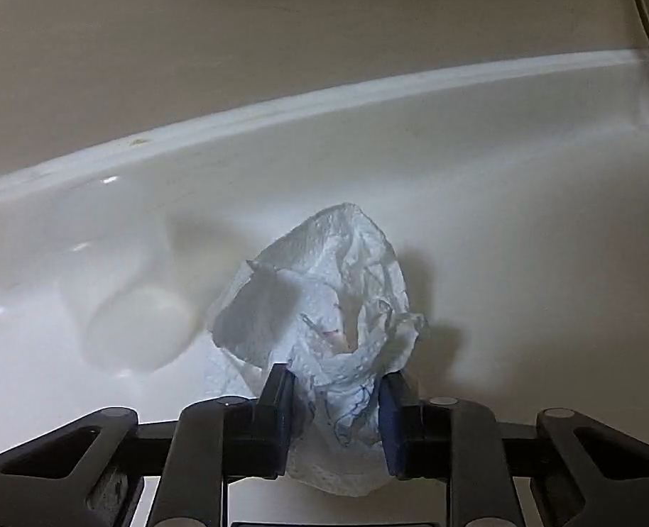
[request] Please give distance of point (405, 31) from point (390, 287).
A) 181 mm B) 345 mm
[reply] A) 181 mm
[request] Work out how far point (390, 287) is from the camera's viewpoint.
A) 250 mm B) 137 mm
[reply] B) 137 mm
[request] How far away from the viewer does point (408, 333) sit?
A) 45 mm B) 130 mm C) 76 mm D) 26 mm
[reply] B) 130 mm
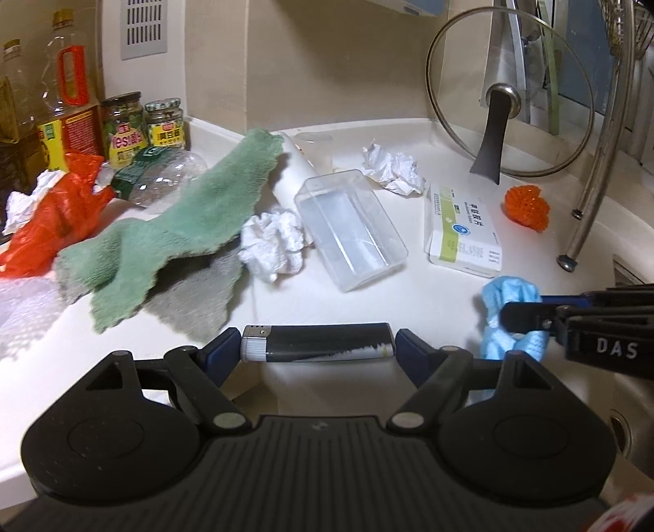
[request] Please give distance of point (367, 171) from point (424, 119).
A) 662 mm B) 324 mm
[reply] B) 324 mm
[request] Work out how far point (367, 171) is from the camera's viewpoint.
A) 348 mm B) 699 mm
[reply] A) 348 mm
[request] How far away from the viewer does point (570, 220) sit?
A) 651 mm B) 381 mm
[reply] B) 381 mm
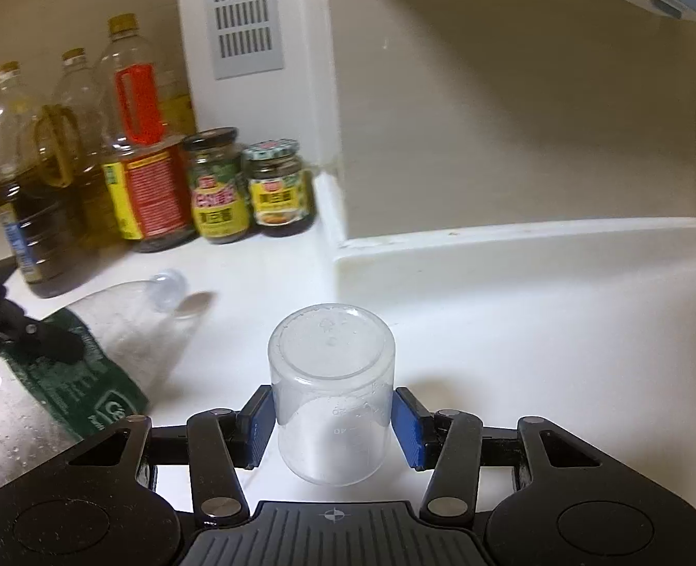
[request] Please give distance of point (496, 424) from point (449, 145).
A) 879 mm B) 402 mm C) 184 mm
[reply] C) 184 mm
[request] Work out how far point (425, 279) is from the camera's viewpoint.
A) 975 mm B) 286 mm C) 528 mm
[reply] B) 286 mm
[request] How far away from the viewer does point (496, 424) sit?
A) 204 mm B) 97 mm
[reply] A) 204 mm
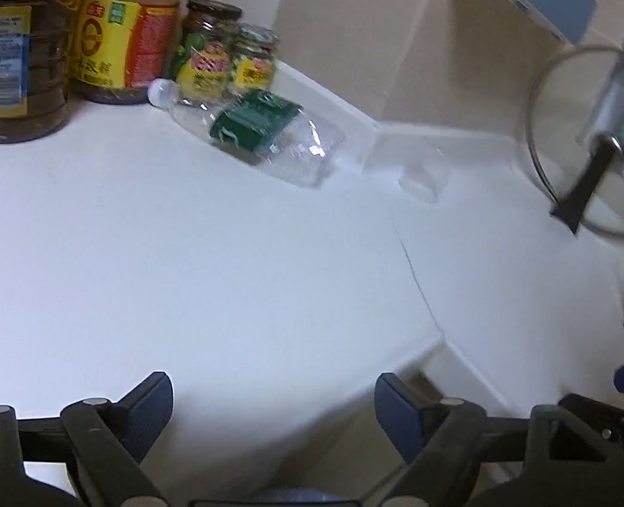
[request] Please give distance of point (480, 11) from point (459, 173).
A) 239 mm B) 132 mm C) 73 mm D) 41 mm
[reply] A) 239 mm
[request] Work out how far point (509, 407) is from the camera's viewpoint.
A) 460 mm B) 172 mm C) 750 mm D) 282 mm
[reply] D) 282 mm
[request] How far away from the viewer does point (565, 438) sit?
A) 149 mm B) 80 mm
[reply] B) 80 mm
